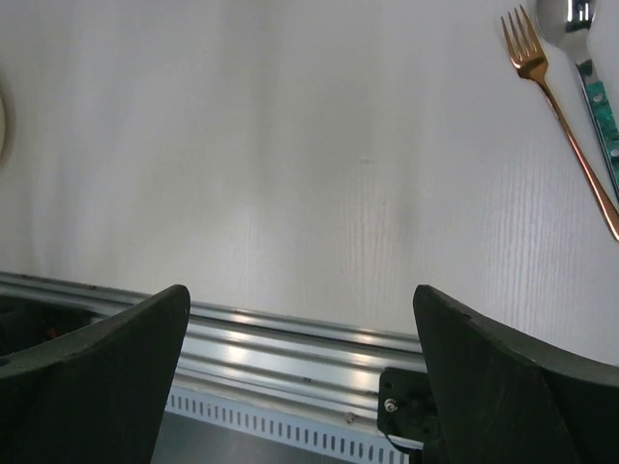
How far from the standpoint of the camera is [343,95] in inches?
14.66

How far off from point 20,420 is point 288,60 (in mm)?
387

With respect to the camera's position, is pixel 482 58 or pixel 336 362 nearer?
pixel 482 58

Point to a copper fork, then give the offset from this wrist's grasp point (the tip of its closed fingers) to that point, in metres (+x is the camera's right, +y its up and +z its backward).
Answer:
[561,121], offset (0.215, 0.116, -0.165)

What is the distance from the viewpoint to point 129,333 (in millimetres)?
98

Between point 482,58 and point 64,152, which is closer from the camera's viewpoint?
point 482,58

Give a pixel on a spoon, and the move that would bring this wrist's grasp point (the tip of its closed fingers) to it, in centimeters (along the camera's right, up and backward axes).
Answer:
[585,39], offset (22.6, 17.8, -15.3)

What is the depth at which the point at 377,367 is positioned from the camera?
0.399 meters

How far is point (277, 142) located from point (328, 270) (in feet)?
0.479

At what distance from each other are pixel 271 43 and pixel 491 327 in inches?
14.82

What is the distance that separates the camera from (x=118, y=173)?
0.481m

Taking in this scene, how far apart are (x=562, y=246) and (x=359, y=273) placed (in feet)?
0.603

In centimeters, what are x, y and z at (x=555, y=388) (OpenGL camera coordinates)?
(4.3, -2.7, -6.5)

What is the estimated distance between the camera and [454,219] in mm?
354

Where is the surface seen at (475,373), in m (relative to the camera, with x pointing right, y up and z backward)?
(0.042, -0.035, -0.096)

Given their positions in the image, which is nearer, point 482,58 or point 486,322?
point 486,322

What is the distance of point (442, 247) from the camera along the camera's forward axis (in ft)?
1.184

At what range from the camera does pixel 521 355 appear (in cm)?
8.0

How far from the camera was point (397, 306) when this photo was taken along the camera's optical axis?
0.383 m
